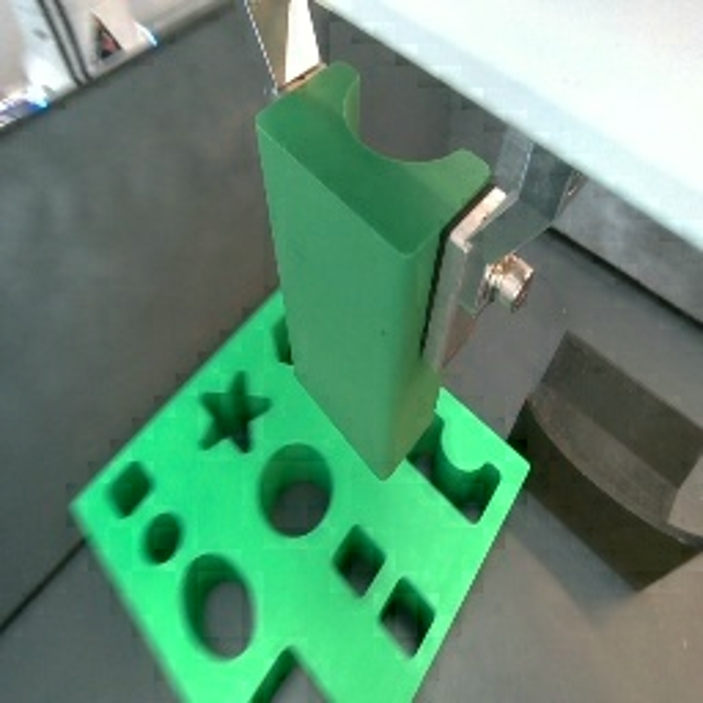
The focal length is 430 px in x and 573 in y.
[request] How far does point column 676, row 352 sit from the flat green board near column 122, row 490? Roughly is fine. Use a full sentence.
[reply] The distance separating the flat green board near column 122, row 490 and point column 676, row 352 is roughly 0.50 m.
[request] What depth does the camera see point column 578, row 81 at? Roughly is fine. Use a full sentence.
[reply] The estimated depth of point column 578, row 81 from the camera is 0.06 m.
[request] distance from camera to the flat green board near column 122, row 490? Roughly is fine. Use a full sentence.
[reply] Measured from the camera, the flat green board near column 122, row 490 is 0.31 m away.
